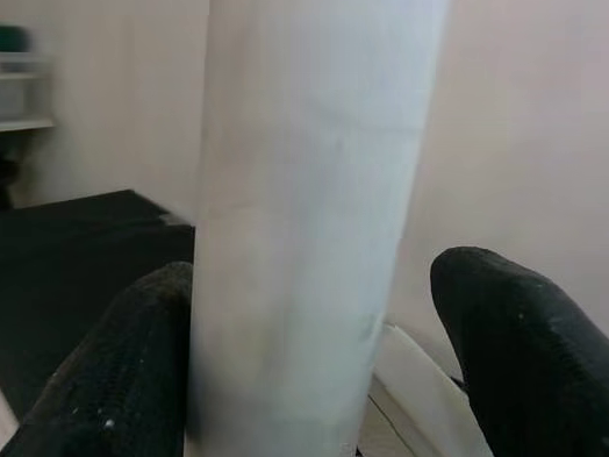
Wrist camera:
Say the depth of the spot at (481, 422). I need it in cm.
Roughly 7.6 centimeters.

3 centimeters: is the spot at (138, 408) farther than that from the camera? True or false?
True.

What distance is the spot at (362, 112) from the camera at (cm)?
Roughly 6.0 centimeters.

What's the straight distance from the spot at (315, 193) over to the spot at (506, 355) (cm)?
Roughly 3.7 centimeters.

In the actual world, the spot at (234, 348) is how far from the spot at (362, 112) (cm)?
Roughly 3.8 centimeters.

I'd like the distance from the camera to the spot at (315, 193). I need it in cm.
Roughly 6.1 centimeters.

